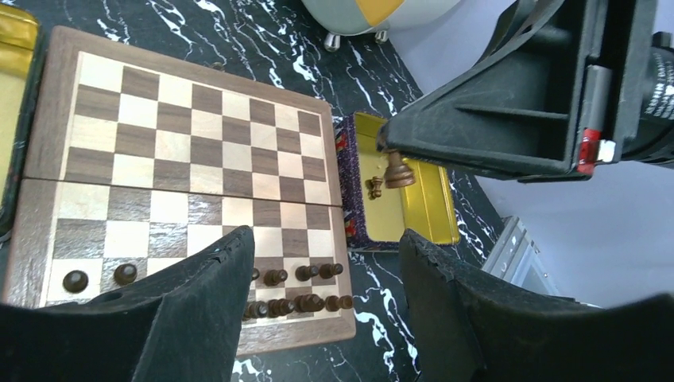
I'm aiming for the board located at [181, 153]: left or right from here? Left.
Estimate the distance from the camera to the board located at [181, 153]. About 0.319 m.
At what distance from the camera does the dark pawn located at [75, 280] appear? About 0.240 m.
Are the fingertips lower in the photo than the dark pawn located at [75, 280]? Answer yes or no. No.
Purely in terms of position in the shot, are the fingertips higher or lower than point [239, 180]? Lower.
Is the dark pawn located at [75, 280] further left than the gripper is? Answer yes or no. Yes.
